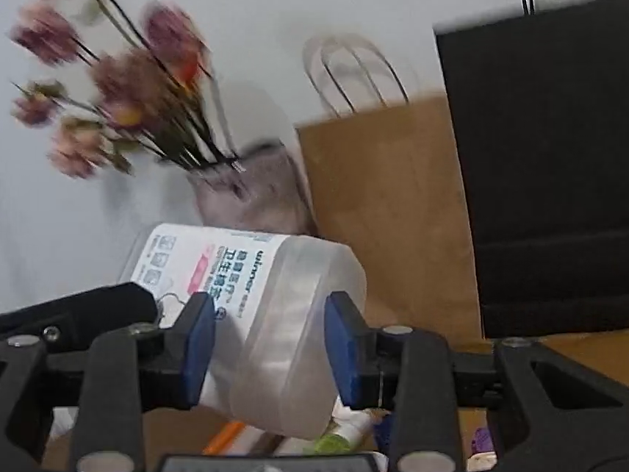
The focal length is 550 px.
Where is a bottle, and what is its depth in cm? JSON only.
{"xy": [269, 378], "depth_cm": 13.4}
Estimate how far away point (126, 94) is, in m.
0.543
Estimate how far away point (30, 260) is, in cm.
122.3
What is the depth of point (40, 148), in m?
1.047
